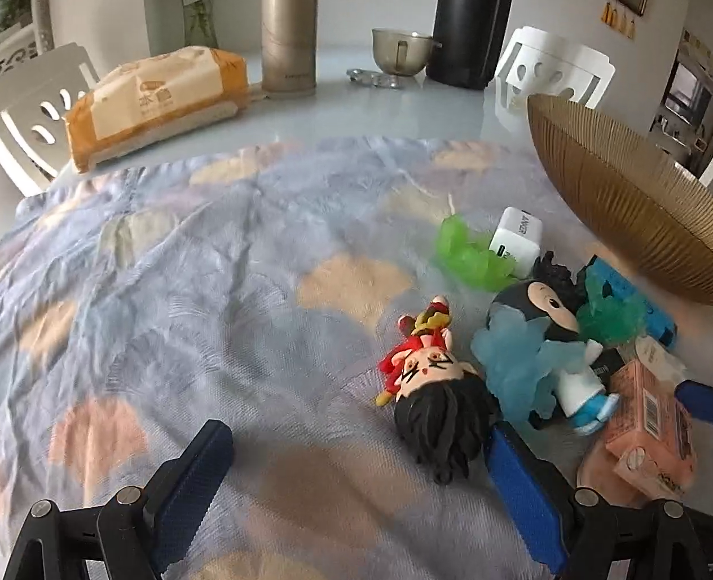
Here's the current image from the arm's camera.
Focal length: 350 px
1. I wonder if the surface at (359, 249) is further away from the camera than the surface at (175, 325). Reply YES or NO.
YES
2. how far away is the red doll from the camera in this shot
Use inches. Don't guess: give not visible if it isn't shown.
about 4.3 inches
